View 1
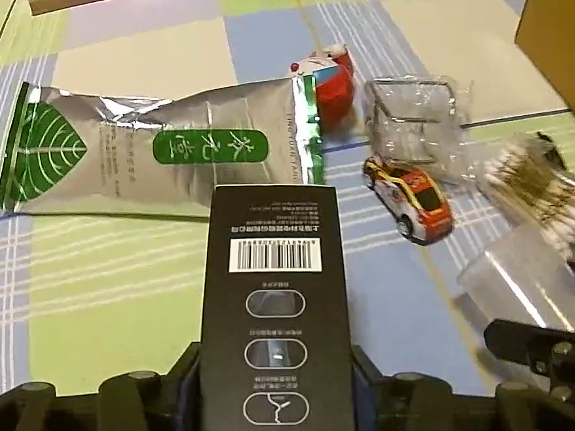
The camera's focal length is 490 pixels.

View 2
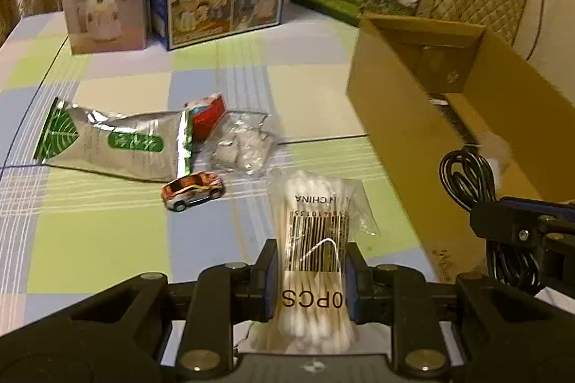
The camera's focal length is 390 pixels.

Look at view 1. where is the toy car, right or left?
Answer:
right
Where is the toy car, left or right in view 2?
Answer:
left
